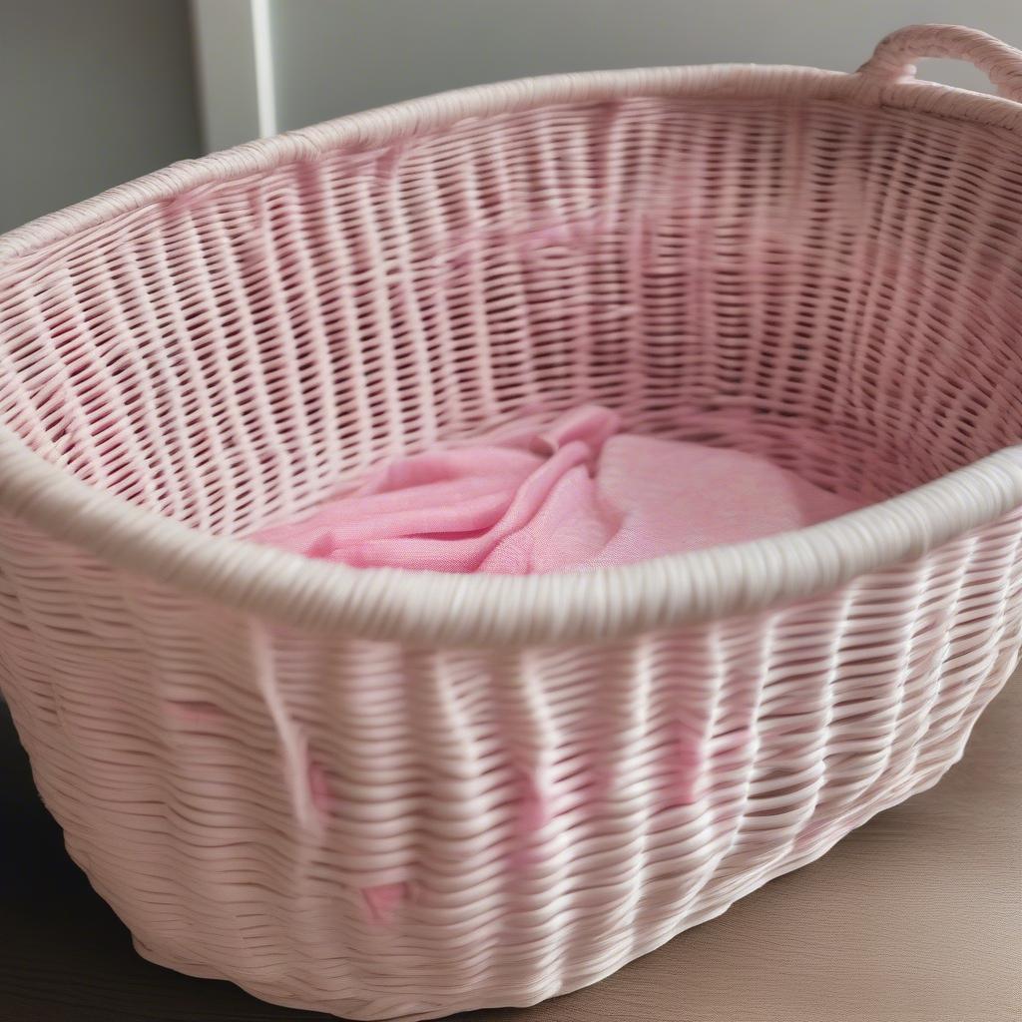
Depth of the folded pink cloth near [557, 505] from the viewer? About 0.891 m
Depth of pixel [502, 528] from the viewer? About 0.868 m
Depth of pixel [538, 422] from the viewer? About 0.967 m
Depth of pixel [767, 340] from the viewer? About 0.969 m
